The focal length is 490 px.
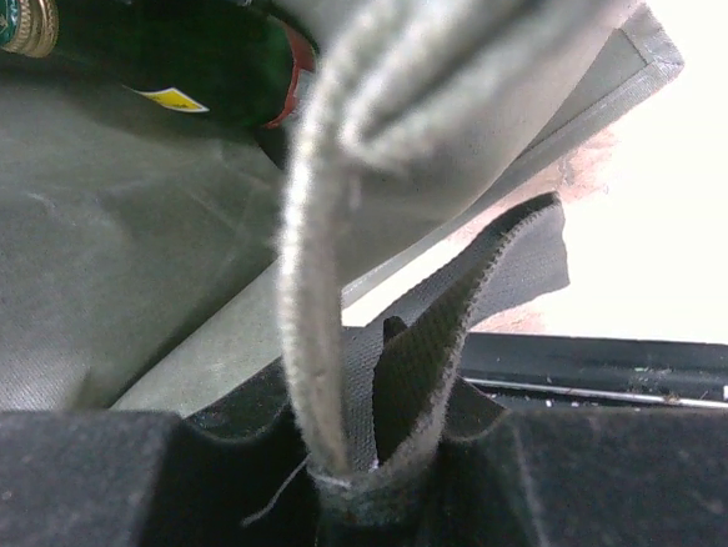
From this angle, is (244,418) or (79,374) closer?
(244,418)

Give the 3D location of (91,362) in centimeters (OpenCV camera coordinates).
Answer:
(-9.8, 3.2, 17.4)

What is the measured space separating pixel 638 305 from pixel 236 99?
9.76 inches

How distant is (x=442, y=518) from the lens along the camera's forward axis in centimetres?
6.1

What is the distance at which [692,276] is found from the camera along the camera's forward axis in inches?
9.96

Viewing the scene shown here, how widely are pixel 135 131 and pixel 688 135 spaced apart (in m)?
0.275

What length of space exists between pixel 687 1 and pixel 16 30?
291mm

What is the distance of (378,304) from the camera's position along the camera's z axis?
33.3 centimetres

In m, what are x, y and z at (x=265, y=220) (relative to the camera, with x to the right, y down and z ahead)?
(-0.055, -0.029, 0.271)

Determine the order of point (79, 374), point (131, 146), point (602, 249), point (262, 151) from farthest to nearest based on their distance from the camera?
point (262, 151), point (602, 249), point (131, 146), point (79, 374)

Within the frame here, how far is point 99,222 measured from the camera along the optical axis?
0.636ft

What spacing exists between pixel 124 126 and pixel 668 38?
0.269m

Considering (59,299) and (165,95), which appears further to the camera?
(165,95)

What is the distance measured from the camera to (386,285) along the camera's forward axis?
32.7cm

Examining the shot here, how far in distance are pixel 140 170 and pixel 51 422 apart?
0.216 m

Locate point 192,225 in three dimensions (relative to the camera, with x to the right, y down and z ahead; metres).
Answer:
(-0.081, -0.023, 0.230)

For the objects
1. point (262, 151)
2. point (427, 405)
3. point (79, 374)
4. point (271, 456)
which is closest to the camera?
point (271, 456)

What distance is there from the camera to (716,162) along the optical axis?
23.9 cm

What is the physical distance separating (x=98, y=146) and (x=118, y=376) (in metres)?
0.108

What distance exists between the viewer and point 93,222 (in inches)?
7.56

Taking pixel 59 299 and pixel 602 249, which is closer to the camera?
pixel 59 299

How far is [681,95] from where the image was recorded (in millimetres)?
240

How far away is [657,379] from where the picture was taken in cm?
27.1
